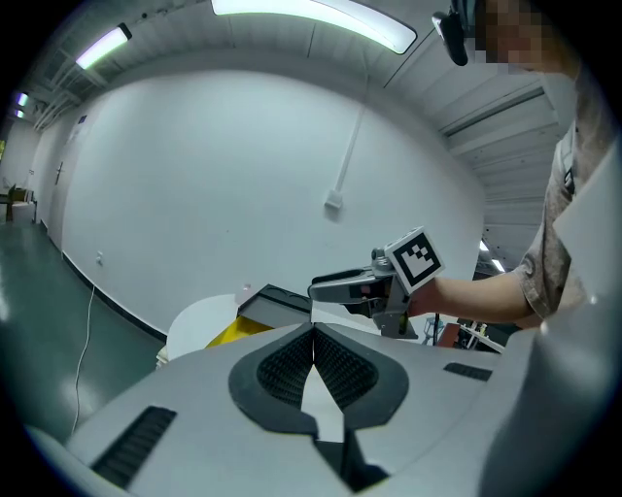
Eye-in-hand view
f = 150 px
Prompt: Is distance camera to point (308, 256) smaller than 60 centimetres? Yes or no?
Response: no

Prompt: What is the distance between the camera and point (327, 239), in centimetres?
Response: 86.9 centimetres

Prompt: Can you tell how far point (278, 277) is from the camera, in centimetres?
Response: 84.5 centimetres

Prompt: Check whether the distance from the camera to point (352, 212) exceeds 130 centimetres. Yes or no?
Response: no

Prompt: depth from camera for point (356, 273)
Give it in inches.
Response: 9.9 inches

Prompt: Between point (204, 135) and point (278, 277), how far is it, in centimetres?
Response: 104.8 centimetres

